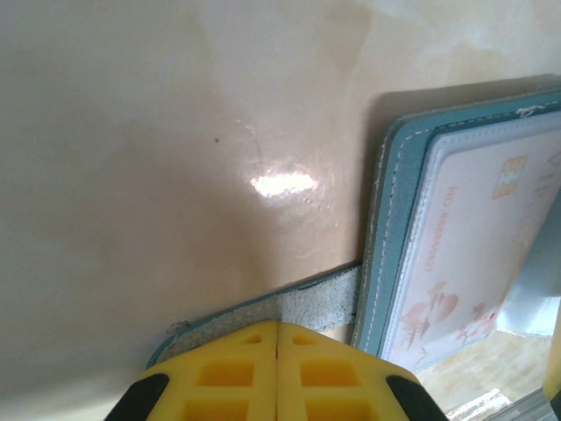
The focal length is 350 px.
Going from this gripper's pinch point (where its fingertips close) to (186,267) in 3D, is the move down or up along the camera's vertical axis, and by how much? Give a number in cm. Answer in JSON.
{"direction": "up", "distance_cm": 2.3}

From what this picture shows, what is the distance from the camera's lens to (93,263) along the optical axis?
64mm

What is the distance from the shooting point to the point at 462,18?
70 mm

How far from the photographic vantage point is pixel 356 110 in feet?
0.232

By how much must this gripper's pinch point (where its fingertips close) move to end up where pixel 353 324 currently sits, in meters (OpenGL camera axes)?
(0.023, 0.000, -0.012)

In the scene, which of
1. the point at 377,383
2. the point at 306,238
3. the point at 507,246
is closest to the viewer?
the point at 377,383

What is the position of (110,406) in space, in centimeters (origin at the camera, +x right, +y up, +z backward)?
(-4.0, -4.7, -8.4)

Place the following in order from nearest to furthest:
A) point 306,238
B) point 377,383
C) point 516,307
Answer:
point 377,383 < point 306,238 < point 516,307

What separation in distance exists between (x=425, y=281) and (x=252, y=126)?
2.71 inches

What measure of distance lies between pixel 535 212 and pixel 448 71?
0.059 m

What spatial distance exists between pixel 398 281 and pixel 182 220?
0.061m

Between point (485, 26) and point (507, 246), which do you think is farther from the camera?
point (507, 246)

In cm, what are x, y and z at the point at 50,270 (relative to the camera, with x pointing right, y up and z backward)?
(-4.0, -1.0, -6.1)

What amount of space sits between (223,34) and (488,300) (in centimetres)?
12.2

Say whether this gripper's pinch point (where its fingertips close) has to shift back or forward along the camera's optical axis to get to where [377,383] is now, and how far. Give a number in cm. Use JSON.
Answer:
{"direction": "back", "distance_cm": 3.2}

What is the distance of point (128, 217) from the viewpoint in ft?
0.203

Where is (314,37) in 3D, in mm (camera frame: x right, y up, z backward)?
(7, 31, -60)

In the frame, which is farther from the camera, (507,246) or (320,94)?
(507,246)

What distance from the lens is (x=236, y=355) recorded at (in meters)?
0.072

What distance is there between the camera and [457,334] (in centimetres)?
12.5

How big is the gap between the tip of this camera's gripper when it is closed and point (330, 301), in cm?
1.8

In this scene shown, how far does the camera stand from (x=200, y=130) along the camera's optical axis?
60mm

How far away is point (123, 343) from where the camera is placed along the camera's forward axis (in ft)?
0.248

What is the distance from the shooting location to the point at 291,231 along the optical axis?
0.080m

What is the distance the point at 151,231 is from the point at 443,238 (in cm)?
7.3

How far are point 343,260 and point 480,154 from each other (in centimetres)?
4.2

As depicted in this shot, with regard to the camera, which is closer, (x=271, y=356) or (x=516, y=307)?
(x=271, y=356)
